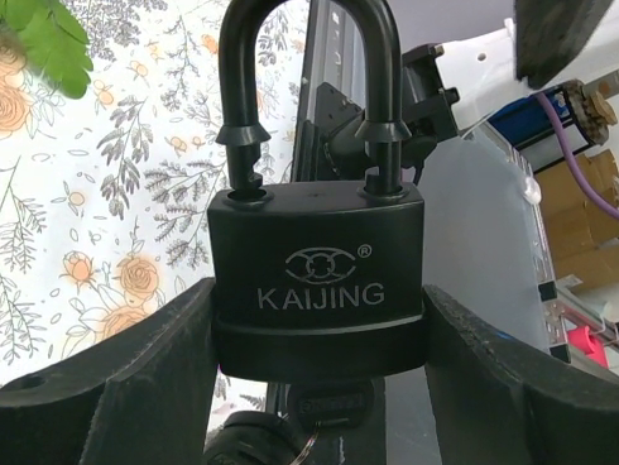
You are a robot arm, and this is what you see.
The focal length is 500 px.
What distance separates the point at (200,362) from the camera in centimetres? No need to be exact.

Roughly 12 centimetres

Identify the one closer to the camera: the point at (66,282) or the point at (163,408).

The point at (163,408)

Find the distance between the point at (66,282) and the point at (317,108). [centimetres] No need to be exact.

Roughly 33 centimetres

Ranking the point at (403,267) and the point at (484,435) by distance from the camera, which comes out farther?

The point at (403,267)

Tell me how far it is between the point at (403,267) and the point at (484,435). [centimetres] No need to be exact.

Roughly 4 centimetres

